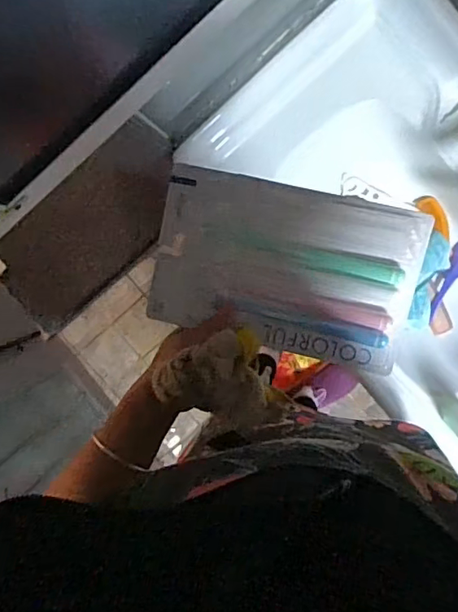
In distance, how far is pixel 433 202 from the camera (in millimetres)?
1011

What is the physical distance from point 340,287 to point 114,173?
127.4 cm

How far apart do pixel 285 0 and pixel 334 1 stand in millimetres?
80

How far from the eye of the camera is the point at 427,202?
101.9 cm

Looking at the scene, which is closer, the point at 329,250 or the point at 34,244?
the point at 329,250

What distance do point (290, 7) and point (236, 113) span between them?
17.4cm

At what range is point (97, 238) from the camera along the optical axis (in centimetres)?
165.6

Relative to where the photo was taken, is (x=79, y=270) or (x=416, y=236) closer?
(x=416, y=236)

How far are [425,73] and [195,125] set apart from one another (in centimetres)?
38.2

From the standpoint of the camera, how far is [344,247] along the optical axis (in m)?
0.48

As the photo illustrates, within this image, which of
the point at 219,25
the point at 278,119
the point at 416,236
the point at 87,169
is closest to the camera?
the point at 416,236

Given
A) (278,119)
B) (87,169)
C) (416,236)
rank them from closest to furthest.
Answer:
(416,236) < (278,119) < (87,169)

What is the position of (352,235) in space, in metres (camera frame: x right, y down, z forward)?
(0.111, -0.063, 0.481)

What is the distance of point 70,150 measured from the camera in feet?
1.59

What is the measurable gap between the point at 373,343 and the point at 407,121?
0.58 meters

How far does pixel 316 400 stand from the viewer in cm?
120.2

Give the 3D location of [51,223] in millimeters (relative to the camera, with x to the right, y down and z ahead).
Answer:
(-519, -240, 1592)

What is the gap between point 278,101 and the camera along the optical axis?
36.10 inches

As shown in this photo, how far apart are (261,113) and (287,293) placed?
1.726 feet

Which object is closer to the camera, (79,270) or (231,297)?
(231,297)

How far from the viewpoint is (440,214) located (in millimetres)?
1010

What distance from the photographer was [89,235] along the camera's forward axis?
1.64 metres

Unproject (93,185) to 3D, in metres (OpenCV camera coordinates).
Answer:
(-0.399, -0.354, 1.600)
